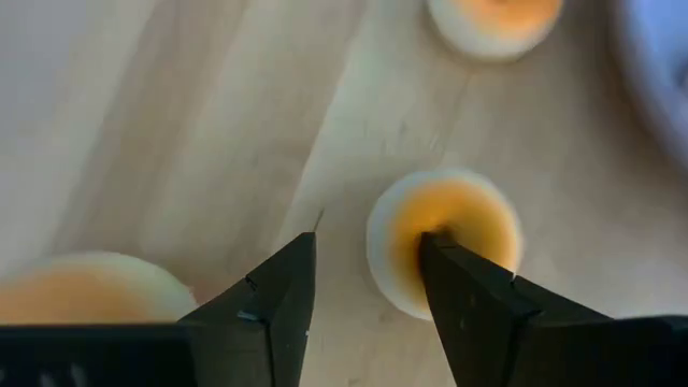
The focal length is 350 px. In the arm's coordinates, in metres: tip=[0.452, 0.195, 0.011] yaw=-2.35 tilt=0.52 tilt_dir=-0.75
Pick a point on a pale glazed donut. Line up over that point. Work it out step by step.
Pale glazed donut: pixel (492, 28)
Spot straight below the gripper: (376, 250)
Offset right in the image ≈ 0.041 m
Offset up in the image ≈ 0.076 m
Image right, in the arm's axes = (cos(yaw), sin(yaw)) = (cos(-2.35), sin(-2.35)) = (-0.703, -0.711)
Image up, in the arm's axes = (-sin(yaw), cos(yaw)) = (0.711, -0.703)
Move = offset right * image right + offset up * image up = 0.041 * (-0.703, -0.711) + 0.076 * (0.711, -0.703) = (0.025, -0.083) m
Target = tip + move = (0.452, 0.195) + (0.025, -0.083) = (0.477, 0.112) m
Distance to move = sqrt(0.025^2 + (-0.083)^2) = 0.087 m
Lined up before moving (within 0.02 m)? 0.087 >= 0.02, so no
